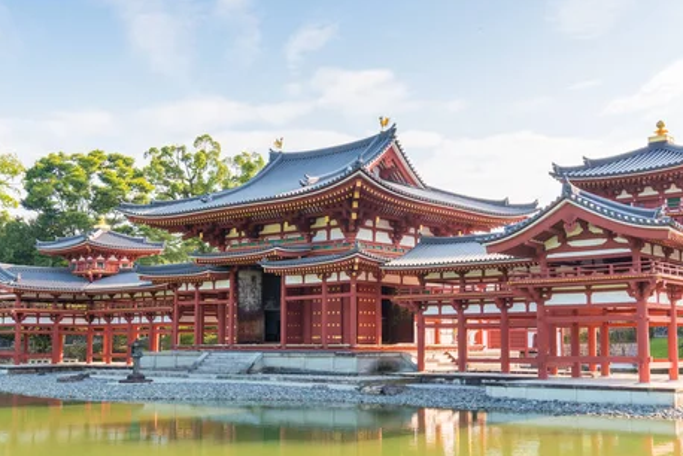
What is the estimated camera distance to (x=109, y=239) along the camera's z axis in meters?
42.8

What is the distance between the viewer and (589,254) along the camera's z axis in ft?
66.8

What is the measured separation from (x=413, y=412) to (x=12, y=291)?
26.3m

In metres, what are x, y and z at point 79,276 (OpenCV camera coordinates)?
(-14.36, 2.67, 40.93)

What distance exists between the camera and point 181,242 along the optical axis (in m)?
54.3

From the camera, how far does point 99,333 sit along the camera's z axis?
4014 centimetres

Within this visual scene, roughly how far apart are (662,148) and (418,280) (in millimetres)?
10102

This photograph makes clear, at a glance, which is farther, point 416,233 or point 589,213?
point 416,233

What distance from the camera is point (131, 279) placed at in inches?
1537

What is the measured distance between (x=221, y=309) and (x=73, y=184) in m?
26.5

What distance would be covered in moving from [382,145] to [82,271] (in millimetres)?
19376

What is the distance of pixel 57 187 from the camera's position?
177 feet

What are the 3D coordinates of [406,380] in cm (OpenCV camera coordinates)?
(215, 508, 2451)

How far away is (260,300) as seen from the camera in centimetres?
3198

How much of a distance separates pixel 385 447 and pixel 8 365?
29709 millimetres

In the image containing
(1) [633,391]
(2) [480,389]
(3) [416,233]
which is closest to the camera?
(1) [633,391]

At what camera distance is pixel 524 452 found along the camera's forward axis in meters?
12.3

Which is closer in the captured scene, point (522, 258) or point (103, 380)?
point (522, 258)

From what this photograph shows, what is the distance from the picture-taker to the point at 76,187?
54.5 metres

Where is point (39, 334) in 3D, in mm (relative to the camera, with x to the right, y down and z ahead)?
(-16922, 5984, 41747)

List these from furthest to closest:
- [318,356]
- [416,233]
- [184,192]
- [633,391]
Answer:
[184,192]
[416,233]
[318,356]
[633,391]

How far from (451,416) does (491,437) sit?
11.2 ft

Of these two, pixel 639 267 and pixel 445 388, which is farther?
pixel 445 388
